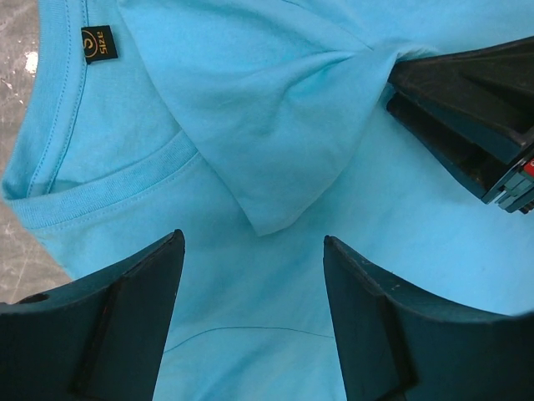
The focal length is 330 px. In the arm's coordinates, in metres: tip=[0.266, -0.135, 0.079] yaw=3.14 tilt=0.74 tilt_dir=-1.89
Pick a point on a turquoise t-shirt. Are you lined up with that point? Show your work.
Turquoise t-shirt: at (236, 127)
Spot straight below the gripper: (229, 211)
Gap right in the picture ≈ 0.004 m
Gap up in the picture ≈ 0.053 m
Picture right, in the arm's axes = (cos(yaw), sin(yaw)) = (cos(3.14), sin(3.14)) = (-1.000, 0.002)
Picture up, in the arm's axes = (-sin(yaw), cos(yaw)) = (-0.002, -1.000)
Move = gap right × picture right + gap up × picture up = 0.004 × (-1.000, 0.002) + 0.053 × (-0.002, -1.000) = (-0.004, -0.053) m
Goal = tip + move = (0.266, -0.135) + (-0.004, -0.053) = (0.262, -0.188) m
Distance to move = √((-0.004)² + (-0.053)²) = 0.053 m
Lined up (within 0.02 m)? 0.053 ≥ 0.02, so no
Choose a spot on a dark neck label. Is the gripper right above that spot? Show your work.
Dark neck label: at (98, 45)
Spot straight below the gripper: (229, 211)
Gap right in the picture ≈ -0.070 m
Gap up in the picture ≈ 0.094 m
Picture right, in the arm's axes = (cos(yaw), sin(yaw)) = (cos(3.14), sin(3.14)) = (-1.000, 0.002)
Picture up, in the arm's axes = (-sin(yaw), cos(yaw)) = (-0.002, -1.000)
Move = gap right × picture right + gap up × picture up = -0.070 × (-1.000, 0.002) + 0.094 × (-0.002, -1.000) = (0.070, -0.094) m
Goal = tip + move = (0.266, -0.135) + (0.070, -0.094) = (0.336, -0.229) m
Distance to move = √(0.070² + (-0.094)²) = 0.117 m
Lined up (within 0.02 m)? 0.117 ≥ 0.02, so no
